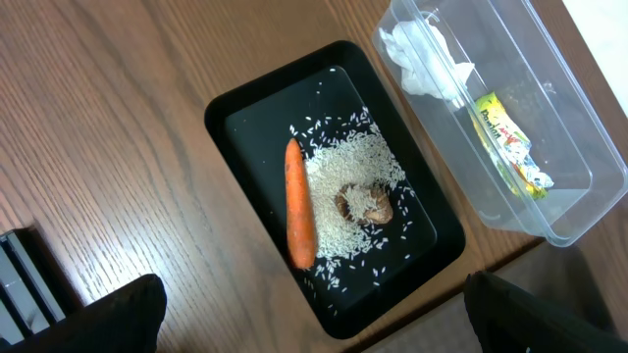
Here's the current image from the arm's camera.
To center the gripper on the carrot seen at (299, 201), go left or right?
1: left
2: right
1: left
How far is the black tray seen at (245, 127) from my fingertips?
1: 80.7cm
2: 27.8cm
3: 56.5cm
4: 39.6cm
2: 27.8cm
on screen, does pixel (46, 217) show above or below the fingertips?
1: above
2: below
1: above
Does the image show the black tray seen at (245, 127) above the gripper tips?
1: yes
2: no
1: yes
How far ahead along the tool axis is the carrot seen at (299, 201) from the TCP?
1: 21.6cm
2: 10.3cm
1: 21.6cm
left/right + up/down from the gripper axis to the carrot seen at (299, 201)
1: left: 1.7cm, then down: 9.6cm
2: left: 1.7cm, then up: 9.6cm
1: left: 1.7cm, then down: 9.6cm
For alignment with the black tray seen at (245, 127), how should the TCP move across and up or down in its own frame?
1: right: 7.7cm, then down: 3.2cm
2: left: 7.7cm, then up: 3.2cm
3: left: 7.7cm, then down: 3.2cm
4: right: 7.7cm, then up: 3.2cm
3: left: 7.7cm, then down: 3.2cm
